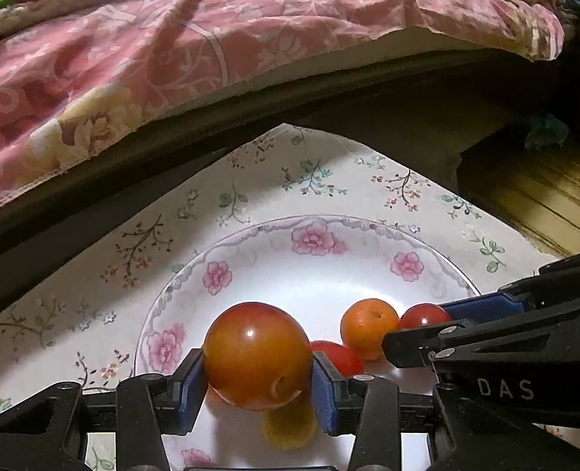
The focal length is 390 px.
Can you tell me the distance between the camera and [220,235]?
287 mm

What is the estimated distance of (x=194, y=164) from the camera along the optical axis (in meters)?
0.283

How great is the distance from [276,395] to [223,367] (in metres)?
0.021

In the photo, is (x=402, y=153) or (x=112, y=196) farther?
(x=402, y=153)

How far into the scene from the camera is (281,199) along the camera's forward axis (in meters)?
0.314

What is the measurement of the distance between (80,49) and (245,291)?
0.194 meters

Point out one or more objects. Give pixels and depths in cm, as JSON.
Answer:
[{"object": "white floral plate", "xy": [304, 251], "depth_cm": 24.3}, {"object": "large orange-red tomato", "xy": [257, 354], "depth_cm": 12.4}, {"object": "small yellow fruit", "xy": [289, 429], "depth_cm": 15.7}, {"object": "pink quilt", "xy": [132, 53], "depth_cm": 21.5}, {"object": "wooden floor", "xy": [560, 199], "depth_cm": 81.4}]

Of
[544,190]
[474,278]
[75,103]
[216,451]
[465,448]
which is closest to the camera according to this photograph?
[465,448]

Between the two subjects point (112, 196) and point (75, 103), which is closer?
point (75, 103)

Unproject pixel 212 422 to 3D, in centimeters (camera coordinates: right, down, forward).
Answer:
(-3.7, 8.9, 16.9)

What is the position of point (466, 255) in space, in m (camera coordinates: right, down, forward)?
(0.128, 0.012, 0.261)

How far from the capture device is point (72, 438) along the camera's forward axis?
6.8 cm

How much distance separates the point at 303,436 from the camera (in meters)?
0.157

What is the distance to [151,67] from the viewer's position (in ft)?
0.753

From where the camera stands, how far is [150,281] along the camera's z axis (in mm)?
252

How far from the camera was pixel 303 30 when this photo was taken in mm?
291

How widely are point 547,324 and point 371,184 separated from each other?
0.776 ft

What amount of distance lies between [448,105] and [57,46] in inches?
19.51
